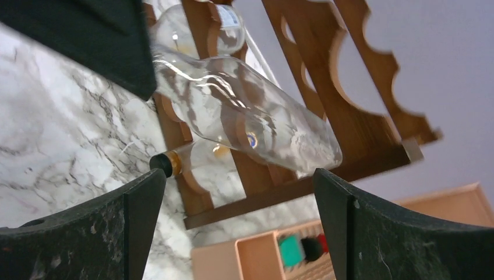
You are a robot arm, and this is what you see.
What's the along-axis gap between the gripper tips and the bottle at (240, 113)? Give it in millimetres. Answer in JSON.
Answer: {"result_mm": 40}
